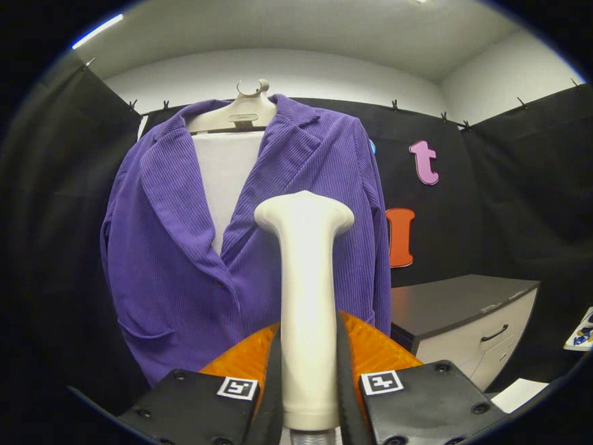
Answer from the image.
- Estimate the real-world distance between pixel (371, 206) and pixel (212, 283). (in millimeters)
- 237 mm
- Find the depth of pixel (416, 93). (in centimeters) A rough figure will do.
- 165 cm
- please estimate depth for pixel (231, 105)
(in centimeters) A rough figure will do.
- 35 cm
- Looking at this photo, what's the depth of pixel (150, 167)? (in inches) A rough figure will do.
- 10 in
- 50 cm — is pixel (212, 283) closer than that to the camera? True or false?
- true
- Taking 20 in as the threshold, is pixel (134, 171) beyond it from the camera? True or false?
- false
